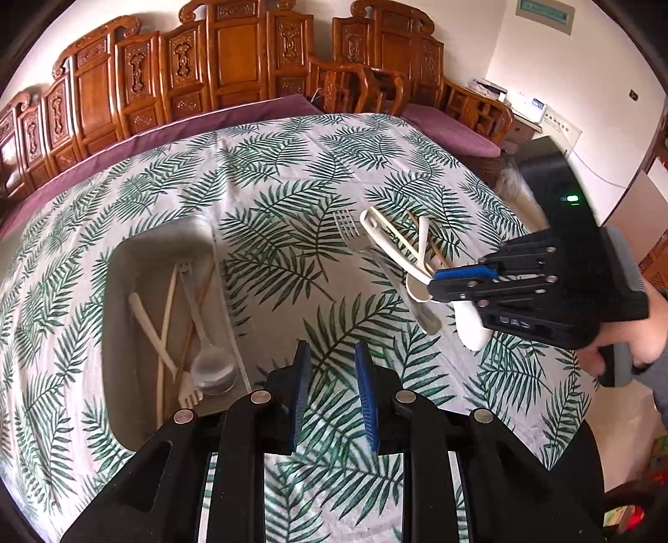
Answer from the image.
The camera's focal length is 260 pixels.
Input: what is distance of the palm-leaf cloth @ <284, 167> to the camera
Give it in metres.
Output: The camera is 0.384 m from the palm-leaf cloth @ <284, 167>.
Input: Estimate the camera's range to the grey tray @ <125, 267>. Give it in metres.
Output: 0.208 m or so.
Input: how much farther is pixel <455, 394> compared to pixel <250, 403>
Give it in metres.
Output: Looks like 0.133 m.
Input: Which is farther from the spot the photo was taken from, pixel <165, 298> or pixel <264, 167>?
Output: That would be pixel <264, 167>.
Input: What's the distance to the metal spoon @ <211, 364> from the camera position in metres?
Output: About 0.194 m.
